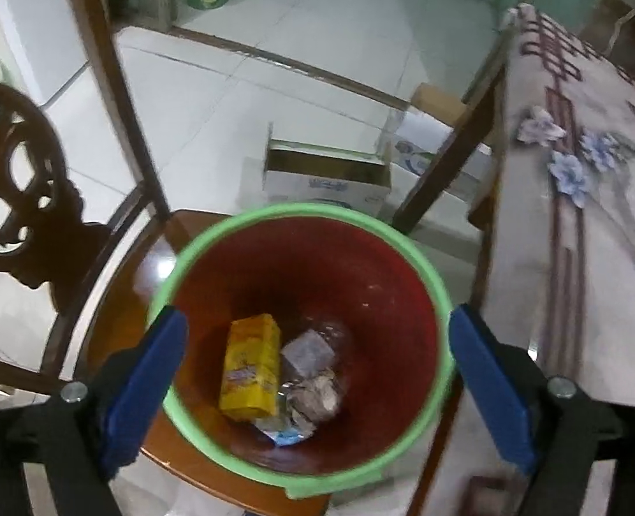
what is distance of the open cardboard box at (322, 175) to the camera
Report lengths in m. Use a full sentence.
The open cardboard box at (322, 175) lies at roughly 1.004 m from the camera.
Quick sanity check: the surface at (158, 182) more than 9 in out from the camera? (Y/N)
Y
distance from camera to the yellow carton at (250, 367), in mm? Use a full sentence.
The yellow carton at (250, 367) sits 447 mm from the camera.
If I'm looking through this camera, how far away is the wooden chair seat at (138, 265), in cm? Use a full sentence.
The wooden chair seat at (138, 265) sits 55.8 cm from the camera.
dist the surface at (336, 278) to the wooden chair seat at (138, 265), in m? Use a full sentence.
The segment joining the surface at (336, 278) and the wooden chair seat at (138, 265) has a length of 0.317 m.
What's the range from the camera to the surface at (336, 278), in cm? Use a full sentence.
The distance from the camera to the surface at (336, 278) is 44.2 cm.
